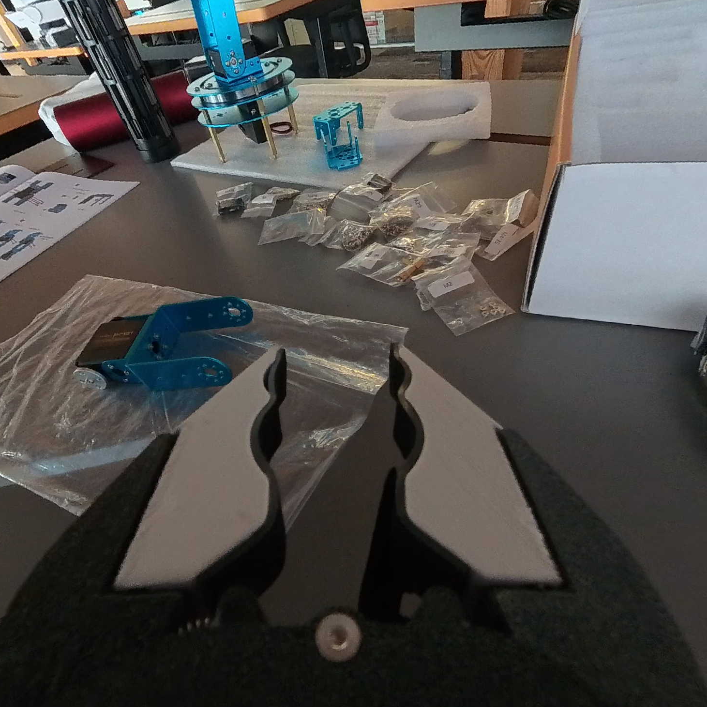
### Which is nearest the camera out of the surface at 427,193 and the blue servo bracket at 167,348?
The blue servo bracket at 167,348.

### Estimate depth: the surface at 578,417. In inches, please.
Around 7.5in.

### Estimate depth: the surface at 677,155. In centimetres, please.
Around 24.5cm.

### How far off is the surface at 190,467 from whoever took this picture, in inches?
Around 3.2in.

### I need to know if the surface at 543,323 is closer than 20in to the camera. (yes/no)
Yes.

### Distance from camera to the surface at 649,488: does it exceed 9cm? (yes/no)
Yes.

